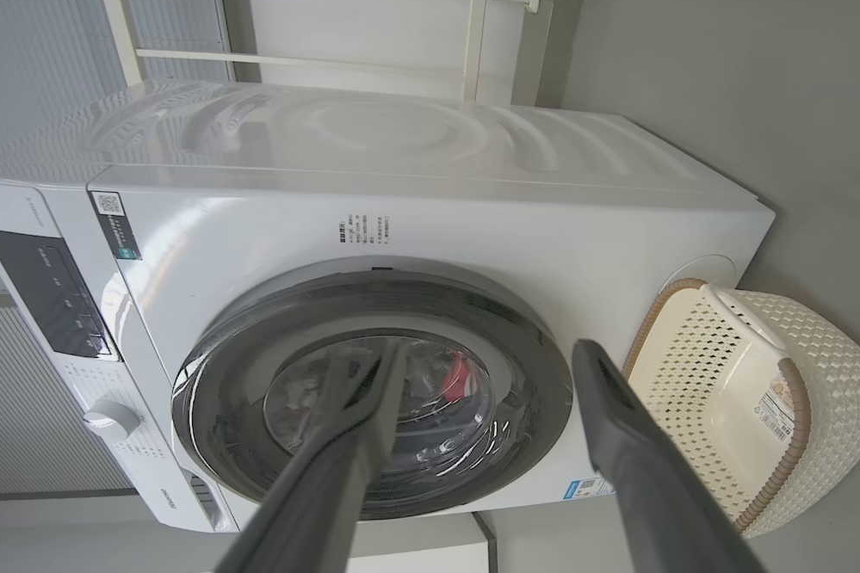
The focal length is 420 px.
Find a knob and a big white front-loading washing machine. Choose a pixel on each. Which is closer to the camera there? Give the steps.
Knob: at (110, 420), depth ~ 48.6 cm
Big white front-loading washing machine: at (237, 229), depth ~ 38.3 cm
Depths: 38.3 < 48.6
Answer: big white front-loading washing machine
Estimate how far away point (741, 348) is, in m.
0.51
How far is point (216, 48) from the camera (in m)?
1.01
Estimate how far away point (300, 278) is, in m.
0.40
